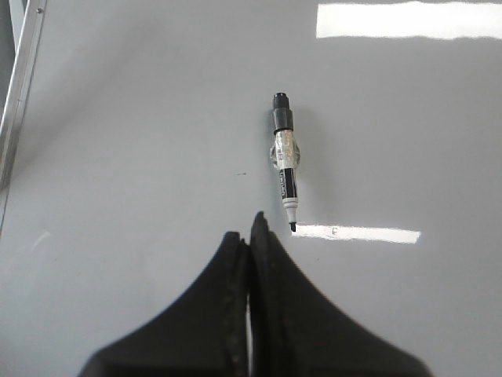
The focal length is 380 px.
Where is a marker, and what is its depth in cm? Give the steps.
Pixel: (285, 151)
Edges: (284, 93), (284, 206)
Span in the image = 206 - 93 = 113 px
Physical span ≈ 11.4 cm
Depth = focal length * physical span / span in the image = 380 * 11.4 / 113 = 38.3 cm
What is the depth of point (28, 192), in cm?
39.1
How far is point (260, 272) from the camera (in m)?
0.100
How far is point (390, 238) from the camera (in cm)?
36.6
